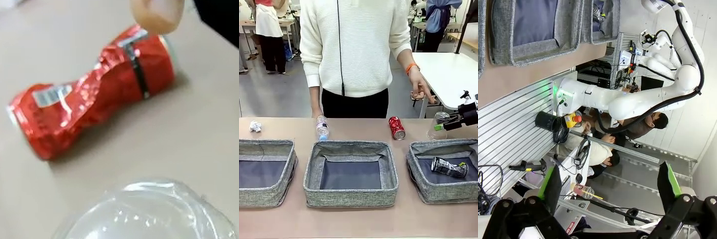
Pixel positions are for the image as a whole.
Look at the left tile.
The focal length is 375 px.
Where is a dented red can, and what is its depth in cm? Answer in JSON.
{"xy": [92, 94], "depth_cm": 25.0}
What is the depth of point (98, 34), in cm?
36.1
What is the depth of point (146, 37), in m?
0.251
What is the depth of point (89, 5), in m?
0.407
